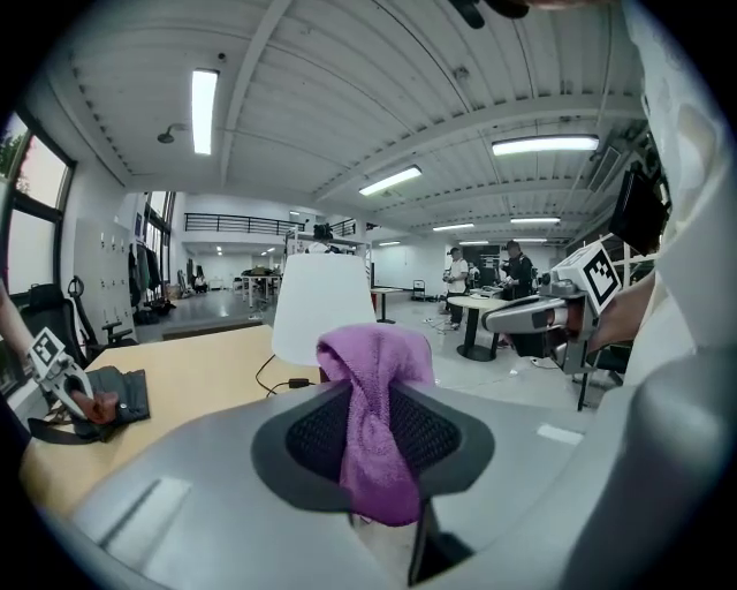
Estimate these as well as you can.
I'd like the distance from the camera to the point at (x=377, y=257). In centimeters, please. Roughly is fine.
591 cm.
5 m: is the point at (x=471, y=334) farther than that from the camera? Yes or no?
No.
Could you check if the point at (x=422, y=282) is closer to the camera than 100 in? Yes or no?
No.
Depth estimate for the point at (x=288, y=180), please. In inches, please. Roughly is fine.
114 in.
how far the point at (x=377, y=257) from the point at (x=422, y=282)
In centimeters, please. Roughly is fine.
175 cm.
